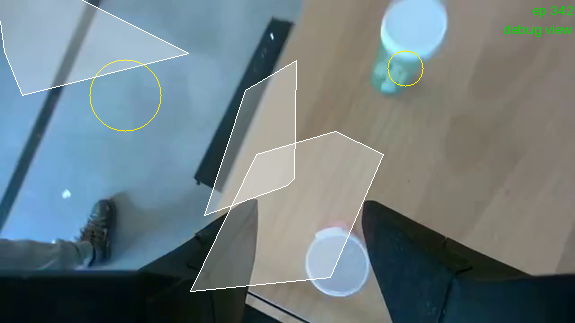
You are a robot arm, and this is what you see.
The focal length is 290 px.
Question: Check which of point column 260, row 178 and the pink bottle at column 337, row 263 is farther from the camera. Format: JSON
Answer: {"answer": "point column 260, row 178"}

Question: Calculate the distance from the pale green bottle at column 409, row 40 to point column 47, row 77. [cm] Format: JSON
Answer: {"answer_cm": 182}

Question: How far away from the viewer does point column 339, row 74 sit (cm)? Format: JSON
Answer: {"answer_cm": 19}

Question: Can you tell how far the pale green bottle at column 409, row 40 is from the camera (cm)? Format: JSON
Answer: {"answer_cm": 12}

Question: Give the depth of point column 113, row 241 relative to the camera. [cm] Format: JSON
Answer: {"answer_cm": 131}

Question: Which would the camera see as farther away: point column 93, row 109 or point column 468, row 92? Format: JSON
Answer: {"answer": "point column 93, row 109"}

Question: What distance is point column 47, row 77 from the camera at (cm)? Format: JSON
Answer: {"answer_cm": 141}

